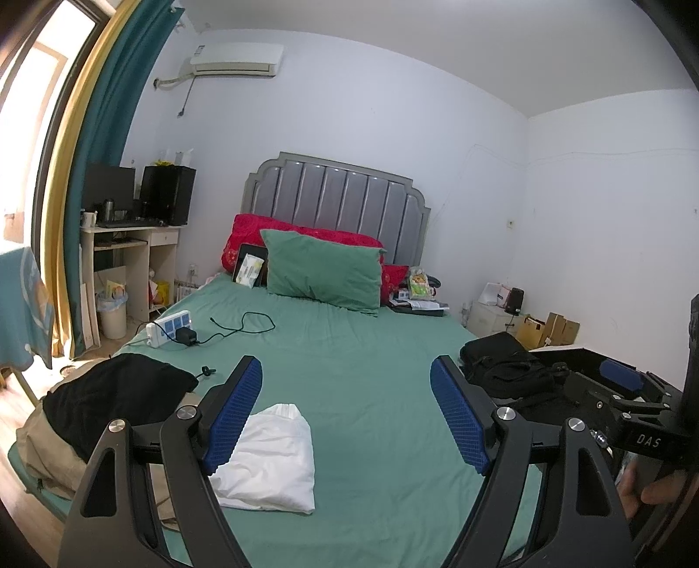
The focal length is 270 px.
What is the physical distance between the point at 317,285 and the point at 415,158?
56.25 inches

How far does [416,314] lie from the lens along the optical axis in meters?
1.543

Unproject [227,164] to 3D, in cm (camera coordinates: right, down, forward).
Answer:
(-92.6, -94.8, 181.1)

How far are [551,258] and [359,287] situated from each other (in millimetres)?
1830

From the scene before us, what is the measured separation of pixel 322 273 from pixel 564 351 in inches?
53.07

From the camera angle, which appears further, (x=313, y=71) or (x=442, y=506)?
(x=313, y=71)

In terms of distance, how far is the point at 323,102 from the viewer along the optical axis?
71.16 inches

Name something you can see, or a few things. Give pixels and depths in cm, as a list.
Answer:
- green bed (371, 393): 70.0 cm

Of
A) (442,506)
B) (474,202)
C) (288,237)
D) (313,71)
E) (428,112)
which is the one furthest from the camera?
(474,202)

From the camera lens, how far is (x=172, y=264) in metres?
1.728

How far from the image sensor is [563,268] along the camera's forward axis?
1.725 metres

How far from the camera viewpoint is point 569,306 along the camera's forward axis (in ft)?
5.305

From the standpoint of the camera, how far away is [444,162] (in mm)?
2058

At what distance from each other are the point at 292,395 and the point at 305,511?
34.1 cm

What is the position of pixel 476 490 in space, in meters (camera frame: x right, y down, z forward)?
(0.259, 0.406, 0.373)

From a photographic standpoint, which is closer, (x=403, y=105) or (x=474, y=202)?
(x=403, y=105)

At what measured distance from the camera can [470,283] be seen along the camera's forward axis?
2.363 m

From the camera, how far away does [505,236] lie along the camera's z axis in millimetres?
2315
